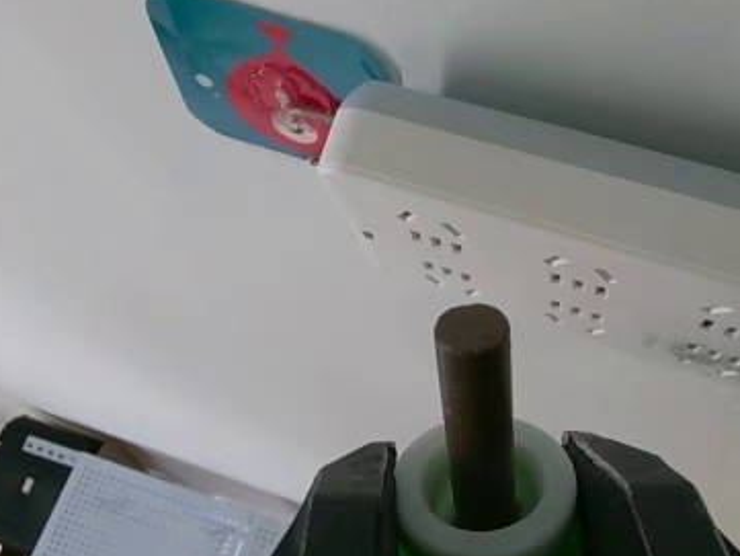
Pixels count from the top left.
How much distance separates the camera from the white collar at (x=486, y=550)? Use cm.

Approximately 8.4 centimeters.

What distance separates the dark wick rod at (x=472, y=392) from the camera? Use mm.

Close to 81 millimeters.

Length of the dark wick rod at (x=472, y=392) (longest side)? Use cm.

I'd put the dark wick rod at (x=472, y=392) at 2.5 centimeters.

